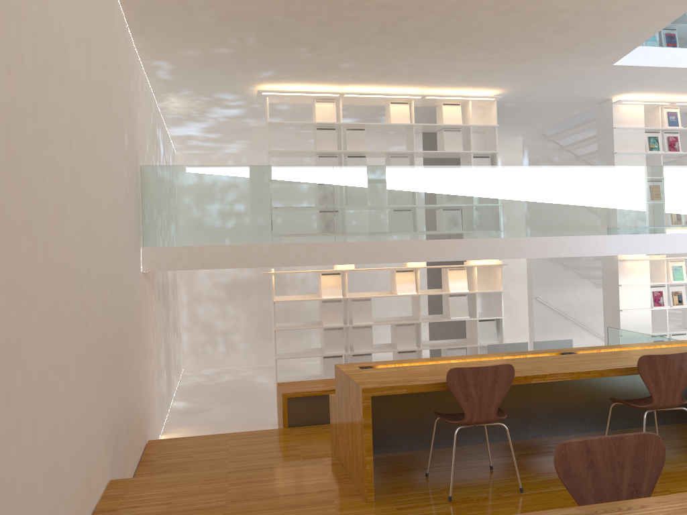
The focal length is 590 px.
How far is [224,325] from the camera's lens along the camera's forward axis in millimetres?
10803

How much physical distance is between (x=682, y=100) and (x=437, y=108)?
3.45m

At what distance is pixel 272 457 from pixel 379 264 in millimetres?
6846

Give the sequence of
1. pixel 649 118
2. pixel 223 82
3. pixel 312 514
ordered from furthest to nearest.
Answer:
1. pixel 649 118
2. pixel 223 82
3. pixel 312 514

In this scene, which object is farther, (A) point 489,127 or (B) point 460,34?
(A) point 489,127

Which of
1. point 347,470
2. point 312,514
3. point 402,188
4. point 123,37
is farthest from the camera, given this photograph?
point 402,188

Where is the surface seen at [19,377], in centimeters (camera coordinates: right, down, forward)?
(-113, 42, 208)

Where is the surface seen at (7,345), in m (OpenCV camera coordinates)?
(-1.11, 0.29, 1.96)

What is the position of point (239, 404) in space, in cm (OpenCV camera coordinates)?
(-138, 195, 793)

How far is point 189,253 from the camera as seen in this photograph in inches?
217

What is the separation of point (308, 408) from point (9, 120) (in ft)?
14.0

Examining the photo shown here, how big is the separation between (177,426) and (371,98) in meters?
4.50

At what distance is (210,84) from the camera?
668 centimetres

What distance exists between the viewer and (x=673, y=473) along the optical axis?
3.41 meters

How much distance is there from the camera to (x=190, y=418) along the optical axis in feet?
23.9

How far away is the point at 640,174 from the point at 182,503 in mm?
5840

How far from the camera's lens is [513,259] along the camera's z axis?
39.3 feet

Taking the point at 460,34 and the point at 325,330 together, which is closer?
the point at 460,34

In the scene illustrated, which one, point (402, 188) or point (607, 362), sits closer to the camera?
point (607, 362)

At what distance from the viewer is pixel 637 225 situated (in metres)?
6.60

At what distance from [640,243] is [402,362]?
3.96m

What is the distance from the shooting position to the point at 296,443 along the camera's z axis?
205 inches

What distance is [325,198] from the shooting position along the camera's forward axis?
5.89 meters
